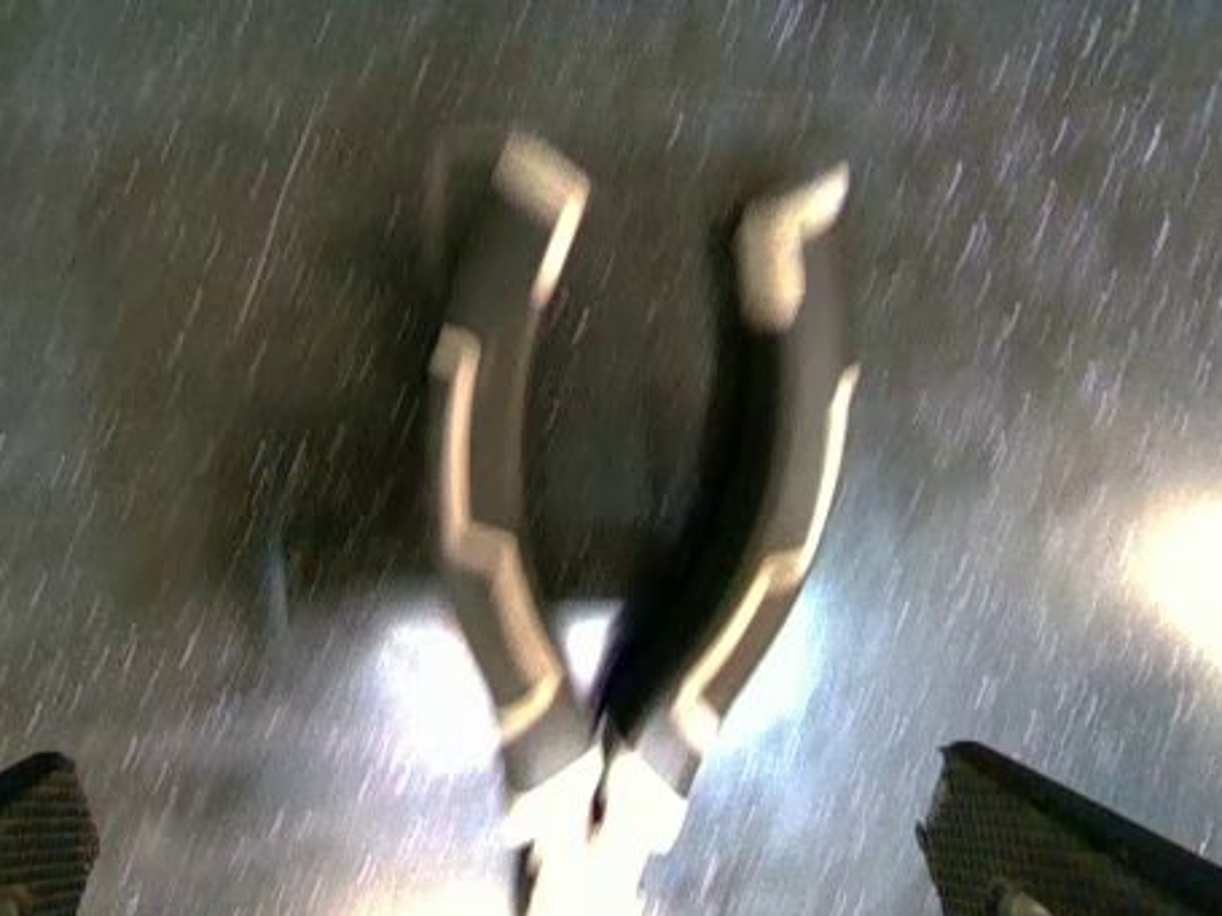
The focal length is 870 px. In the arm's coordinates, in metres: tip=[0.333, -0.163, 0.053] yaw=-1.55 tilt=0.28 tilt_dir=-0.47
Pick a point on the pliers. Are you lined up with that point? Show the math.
Pliers: pixel (602, 753)
Going straight down, the gripper lands at: (474, 699)
Gap right in the image: about 0.021 m
Gap up in the image: about -0.014 m
Image right, in the arm's axes = (cos(yaw), sin(yaw)) = (cos(-1.55), sin(-1.55)) = (0.021, -1.000)
Image up, in the arm's axes = (-sin(yaw), cos(yaw)) = (1.000, 0.021)
Move = gap right * image right + gap up * image up = 0.021 * (0.021, -1.000) + (-0.014) * (1.000, 0.021) = (-0.014, -0.021) m
Goal = tip + move = (0.333, -0.163) + (-0.014, -0.021) = (0.319, -0.184) m
Length of the move = sqrt((-0.014)^2 + (-0.021)^2) = 0.025 m
Lined up (within 0.02 m)? 0.025 >= 0.02, so no
